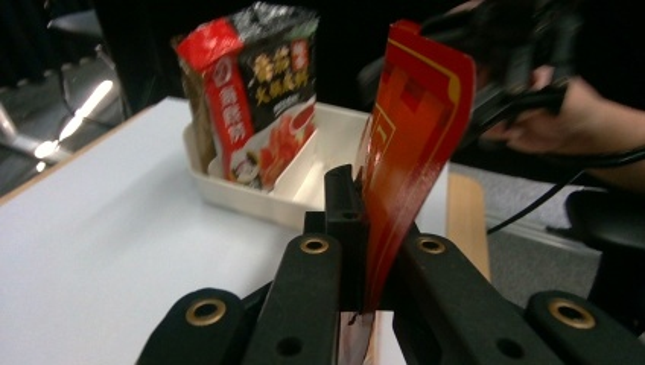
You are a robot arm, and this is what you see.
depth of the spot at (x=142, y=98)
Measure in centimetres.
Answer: 143.9 centimetres
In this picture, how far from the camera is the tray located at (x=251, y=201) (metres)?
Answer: 0.365 metres
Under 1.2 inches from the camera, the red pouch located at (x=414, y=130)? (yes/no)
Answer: no
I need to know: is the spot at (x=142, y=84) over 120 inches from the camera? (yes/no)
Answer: no
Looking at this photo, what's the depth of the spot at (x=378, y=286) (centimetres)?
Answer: 7.6 centimetres
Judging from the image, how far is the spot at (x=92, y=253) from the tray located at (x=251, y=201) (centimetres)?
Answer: 17.0 centimetres
